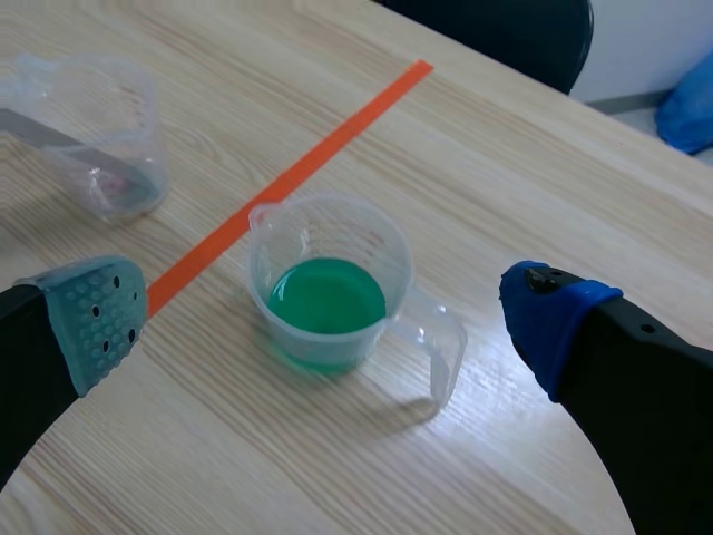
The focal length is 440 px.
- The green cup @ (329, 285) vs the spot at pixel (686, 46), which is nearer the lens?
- It's the green cup @ (329, 285).
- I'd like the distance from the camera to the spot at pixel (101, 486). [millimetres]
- It's about 246 millimetres away.
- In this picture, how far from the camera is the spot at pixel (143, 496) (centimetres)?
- Roughly 24.6 centimetres.
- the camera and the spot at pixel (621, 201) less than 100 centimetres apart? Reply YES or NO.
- YES.
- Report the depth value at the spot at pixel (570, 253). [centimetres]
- Roughly 37.2 centimetres.
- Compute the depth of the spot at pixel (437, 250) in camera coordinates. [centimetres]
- Somewhere near 35.8 centimetres.
